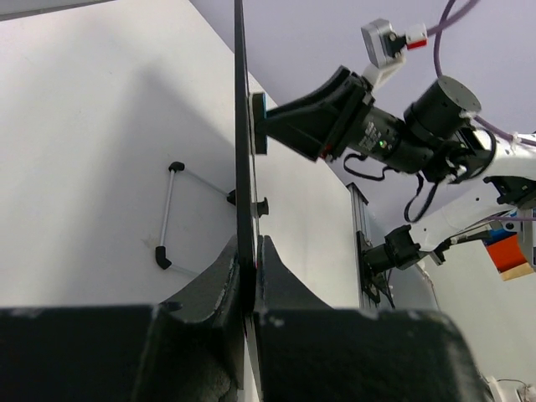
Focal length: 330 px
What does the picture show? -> A robot arm with a black gripper reaches over a white surface with a thin handle-like bar on it, seen past the dark gripper of the camera's own arm.
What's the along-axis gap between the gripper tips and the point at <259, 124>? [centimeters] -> 24 cm
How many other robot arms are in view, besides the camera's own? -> There is one other robot arm in view.
